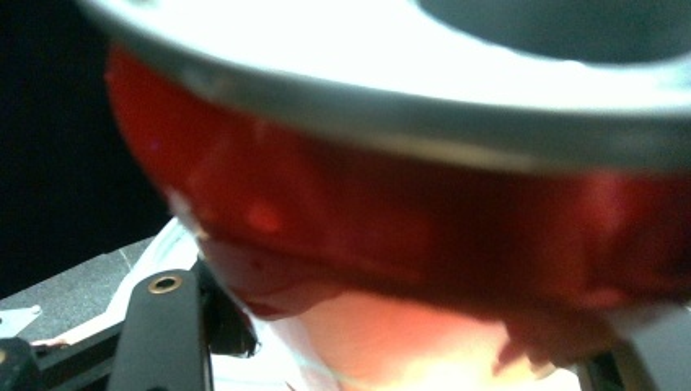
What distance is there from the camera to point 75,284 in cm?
118.9

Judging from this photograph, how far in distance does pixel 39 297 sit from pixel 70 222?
0.291 metres

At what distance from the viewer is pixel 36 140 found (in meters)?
0.920

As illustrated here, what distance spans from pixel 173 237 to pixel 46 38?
3.004ft

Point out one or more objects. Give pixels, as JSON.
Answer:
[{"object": "red can", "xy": [408, 237]}]

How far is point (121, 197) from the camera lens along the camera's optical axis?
3.635 feet

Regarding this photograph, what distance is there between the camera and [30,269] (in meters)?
1.071

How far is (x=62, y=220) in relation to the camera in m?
1.046

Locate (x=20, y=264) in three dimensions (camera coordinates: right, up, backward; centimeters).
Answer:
(-96.4, -20.7, -104.5)

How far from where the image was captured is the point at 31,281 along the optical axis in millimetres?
1092

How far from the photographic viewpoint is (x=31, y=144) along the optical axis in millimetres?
917

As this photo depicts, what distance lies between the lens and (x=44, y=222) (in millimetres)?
1023

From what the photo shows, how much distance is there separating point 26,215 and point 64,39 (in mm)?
498

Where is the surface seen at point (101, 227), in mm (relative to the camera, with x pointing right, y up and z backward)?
(-779, -103, -1127)
